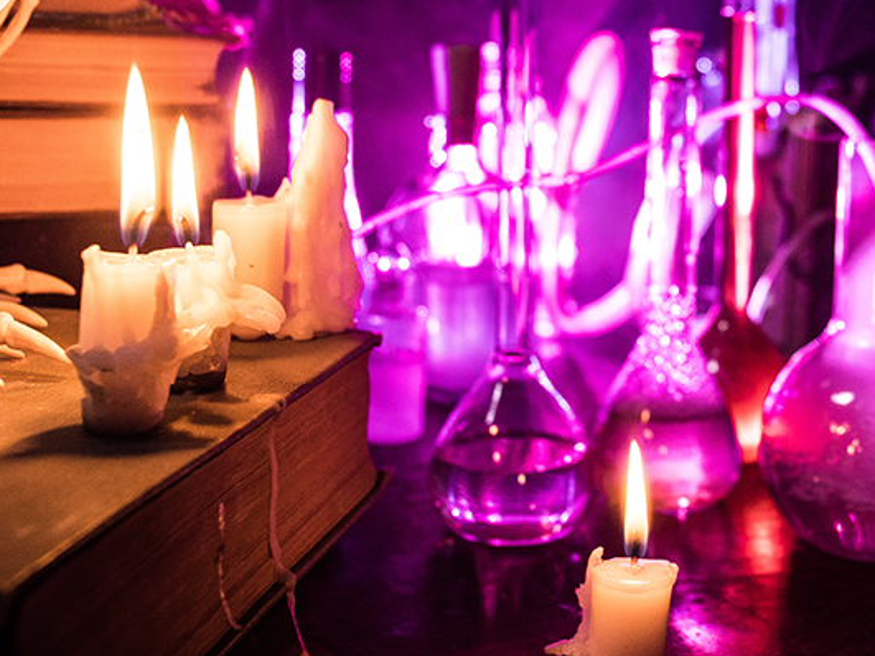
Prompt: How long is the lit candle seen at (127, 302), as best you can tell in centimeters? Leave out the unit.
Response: 8

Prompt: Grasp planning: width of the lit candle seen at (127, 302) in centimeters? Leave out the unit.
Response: 2

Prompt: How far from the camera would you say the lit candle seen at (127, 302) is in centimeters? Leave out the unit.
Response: 32

